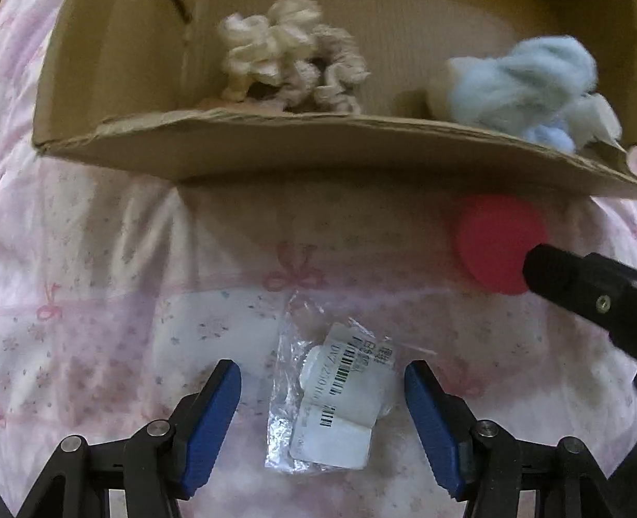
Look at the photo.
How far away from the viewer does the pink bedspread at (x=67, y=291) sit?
114 mm
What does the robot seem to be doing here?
It looks to be lining up its gripper to pick up the small clear plastic packet.
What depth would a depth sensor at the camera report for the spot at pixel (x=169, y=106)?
122 mm
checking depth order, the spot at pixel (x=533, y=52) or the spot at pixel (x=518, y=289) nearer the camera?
the spot at pixel (x=533, y=52)
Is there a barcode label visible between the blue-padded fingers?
Yes, on the white item.
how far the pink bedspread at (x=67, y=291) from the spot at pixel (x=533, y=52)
224 mm
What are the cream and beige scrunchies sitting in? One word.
Box
